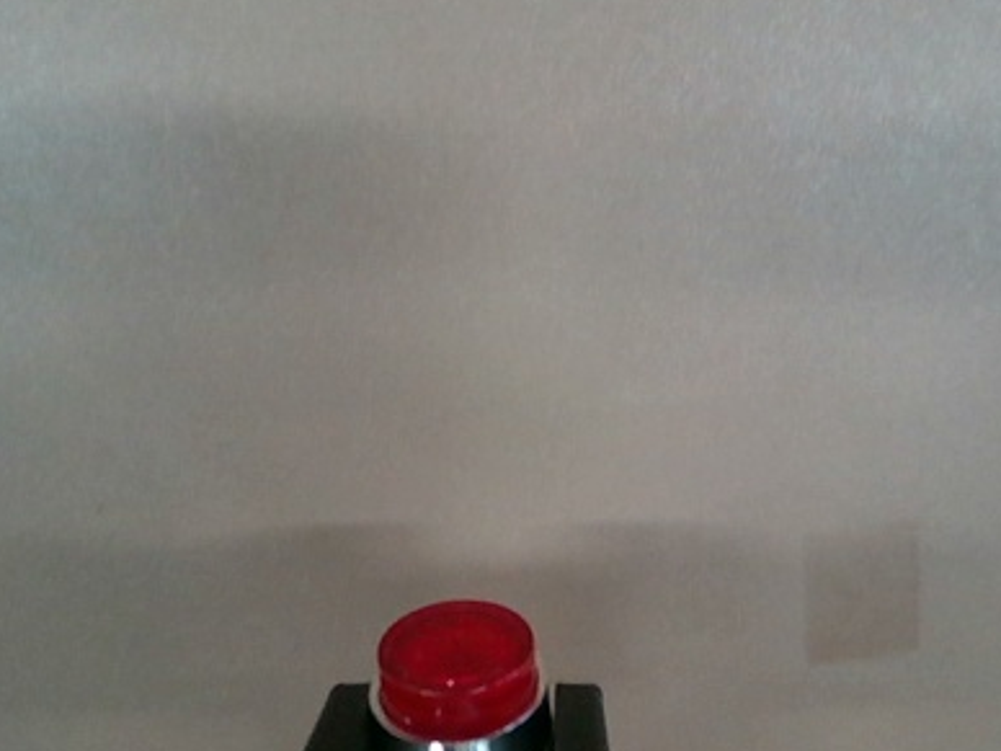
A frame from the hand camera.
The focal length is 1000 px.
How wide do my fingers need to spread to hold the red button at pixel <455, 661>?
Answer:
2.2 centimeters
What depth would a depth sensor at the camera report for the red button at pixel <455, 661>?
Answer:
14.2 centimeters
